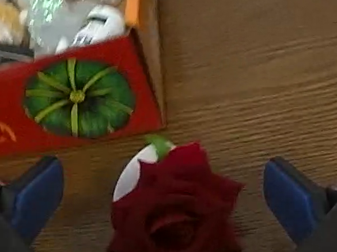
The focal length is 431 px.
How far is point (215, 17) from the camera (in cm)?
30.4
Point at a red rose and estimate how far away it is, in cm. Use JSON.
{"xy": [175, 215], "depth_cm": 15.5}
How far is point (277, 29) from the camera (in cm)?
27.8
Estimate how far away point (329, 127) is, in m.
0.21
